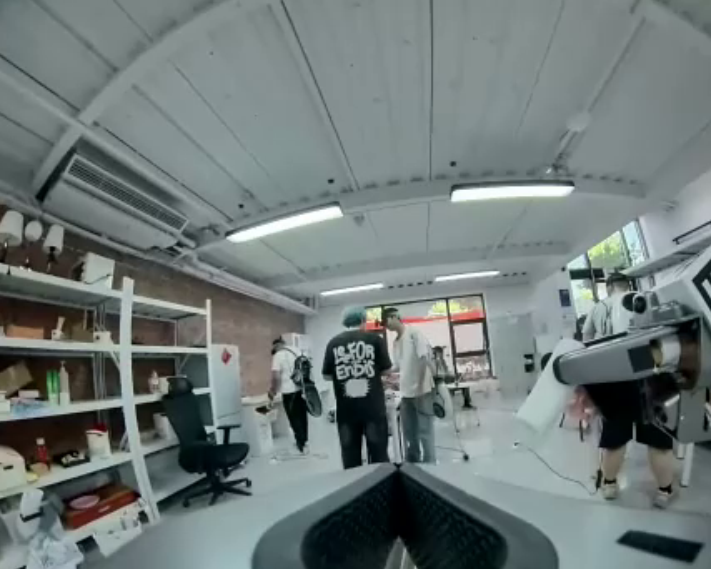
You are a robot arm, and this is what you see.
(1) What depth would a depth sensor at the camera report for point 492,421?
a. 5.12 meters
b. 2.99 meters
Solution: b. 2.99 meters
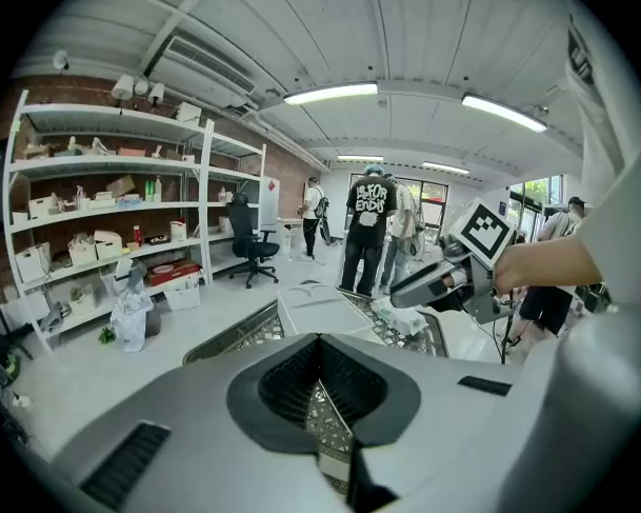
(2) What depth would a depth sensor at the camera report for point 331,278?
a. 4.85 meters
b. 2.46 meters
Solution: b. 2.46 meters
